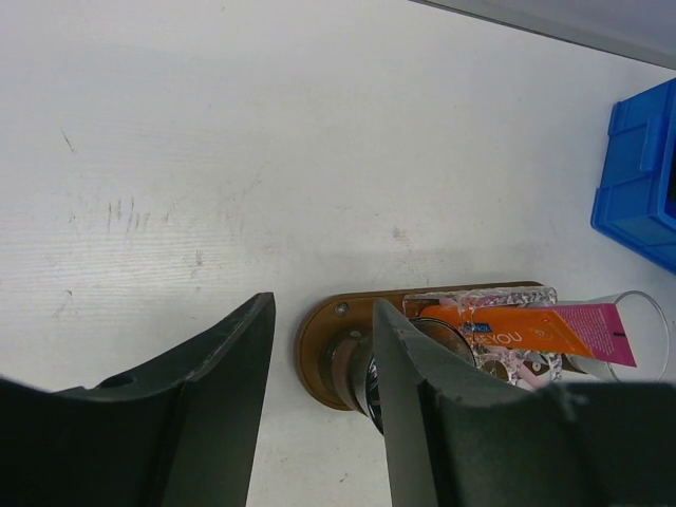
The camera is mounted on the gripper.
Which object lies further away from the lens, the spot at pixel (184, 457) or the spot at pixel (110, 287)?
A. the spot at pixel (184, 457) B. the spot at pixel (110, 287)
B
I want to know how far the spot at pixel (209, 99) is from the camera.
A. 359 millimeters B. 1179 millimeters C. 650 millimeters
A
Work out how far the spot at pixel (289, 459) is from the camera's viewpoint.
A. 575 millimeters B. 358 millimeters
B
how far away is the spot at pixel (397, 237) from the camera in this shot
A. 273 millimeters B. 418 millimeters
B
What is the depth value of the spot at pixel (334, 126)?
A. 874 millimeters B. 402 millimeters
B
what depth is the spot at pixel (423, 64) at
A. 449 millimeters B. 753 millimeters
A
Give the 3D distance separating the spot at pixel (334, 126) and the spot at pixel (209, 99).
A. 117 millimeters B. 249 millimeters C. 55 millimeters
A
